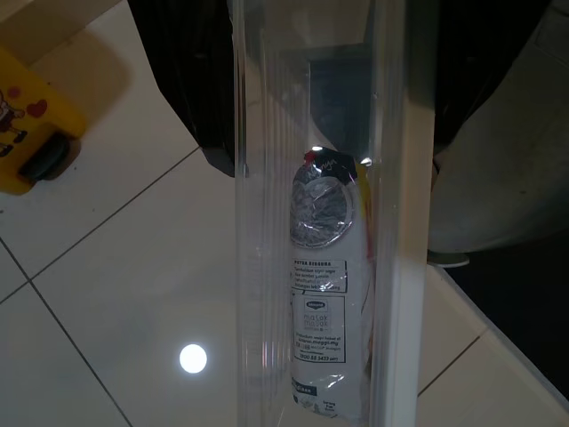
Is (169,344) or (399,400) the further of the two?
(169,344)

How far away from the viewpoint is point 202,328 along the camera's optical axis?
57.2 cm

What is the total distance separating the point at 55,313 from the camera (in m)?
0.58

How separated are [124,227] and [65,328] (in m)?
0.19

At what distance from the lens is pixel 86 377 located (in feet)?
1.84

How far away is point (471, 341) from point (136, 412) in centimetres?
53.9

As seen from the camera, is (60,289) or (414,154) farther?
(60,289)

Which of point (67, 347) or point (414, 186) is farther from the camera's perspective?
point (67, 347)

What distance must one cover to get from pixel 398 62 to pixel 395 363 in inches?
3.08

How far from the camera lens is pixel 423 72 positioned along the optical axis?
7.6 centimetres

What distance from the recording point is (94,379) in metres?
0.56

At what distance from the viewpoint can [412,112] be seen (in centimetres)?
7.8

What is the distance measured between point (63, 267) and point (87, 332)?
11.8 cm

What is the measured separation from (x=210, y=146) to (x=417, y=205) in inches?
2.09

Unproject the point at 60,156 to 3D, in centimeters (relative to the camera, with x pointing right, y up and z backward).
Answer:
(-38.3, 10.6, -59.7)

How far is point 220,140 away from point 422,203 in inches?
2.05

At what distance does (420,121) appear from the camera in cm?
7.9

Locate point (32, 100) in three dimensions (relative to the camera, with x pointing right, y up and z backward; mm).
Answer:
(-371, 172, -514)

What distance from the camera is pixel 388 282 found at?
0.317 ft

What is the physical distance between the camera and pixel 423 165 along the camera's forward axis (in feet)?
0.27

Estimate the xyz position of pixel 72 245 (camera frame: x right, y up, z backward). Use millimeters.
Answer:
(-365, -48, -602)
